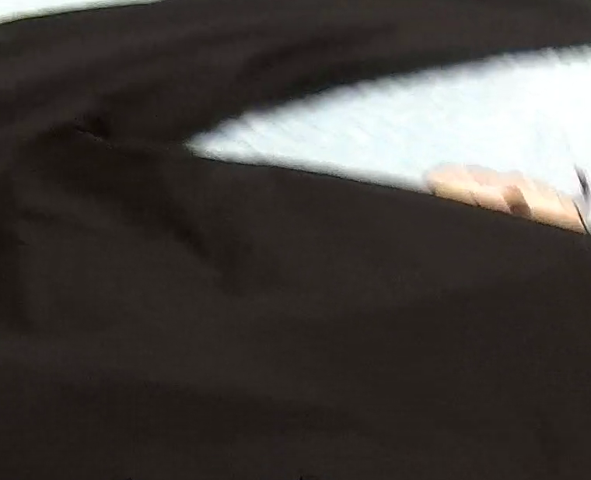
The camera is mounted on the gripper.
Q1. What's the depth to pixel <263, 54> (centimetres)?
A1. 32.8 centimetres.

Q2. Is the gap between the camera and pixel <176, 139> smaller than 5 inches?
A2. No.

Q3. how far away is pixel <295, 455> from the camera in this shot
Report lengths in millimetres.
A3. 179 millimetres.

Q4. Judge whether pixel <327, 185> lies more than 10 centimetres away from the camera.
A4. Yes.

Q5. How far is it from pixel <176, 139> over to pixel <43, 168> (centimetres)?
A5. 7.0 centimetres.

